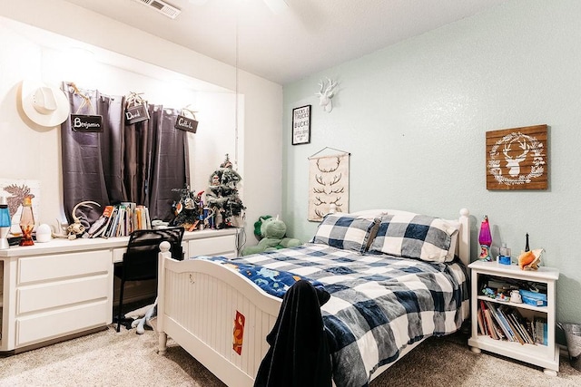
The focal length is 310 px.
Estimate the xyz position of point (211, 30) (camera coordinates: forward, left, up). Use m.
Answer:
(2.83, 0.73, 1.51)

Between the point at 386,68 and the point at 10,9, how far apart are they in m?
3.10

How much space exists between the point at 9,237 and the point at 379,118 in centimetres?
326

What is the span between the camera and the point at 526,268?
2047 mm

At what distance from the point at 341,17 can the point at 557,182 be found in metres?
2.08

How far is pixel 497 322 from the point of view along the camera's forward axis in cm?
218

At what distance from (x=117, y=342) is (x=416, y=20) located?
139 inches

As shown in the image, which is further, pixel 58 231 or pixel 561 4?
pixel 58 231

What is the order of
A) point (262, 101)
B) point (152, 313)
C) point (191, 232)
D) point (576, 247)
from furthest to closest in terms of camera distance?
point (262, 101)
point (191, 232)
point (152, 313)
point (576, 247)

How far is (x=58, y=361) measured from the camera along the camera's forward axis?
201 cm

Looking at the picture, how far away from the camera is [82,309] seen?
7.60 ft

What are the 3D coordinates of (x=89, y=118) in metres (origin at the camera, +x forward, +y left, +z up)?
(2.69, 1.76, 0.66)

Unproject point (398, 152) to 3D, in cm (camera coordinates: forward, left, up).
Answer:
(301, -106, 40)

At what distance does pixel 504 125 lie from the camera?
2410 millimetres

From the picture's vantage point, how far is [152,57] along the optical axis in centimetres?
292

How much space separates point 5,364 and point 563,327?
365 cm

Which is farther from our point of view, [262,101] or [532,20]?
[262,101]

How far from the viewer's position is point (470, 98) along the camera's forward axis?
101 inches

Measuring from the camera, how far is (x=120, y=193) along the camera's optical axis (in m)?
2.97

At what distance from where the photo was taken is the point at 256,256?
245 cm

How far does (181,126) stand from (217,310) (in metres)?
2.35

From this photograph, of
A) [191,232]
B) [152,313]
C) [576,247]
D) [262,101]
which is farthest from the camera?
[262,101]

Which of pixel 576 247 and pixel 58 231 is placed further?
pixel 58 231
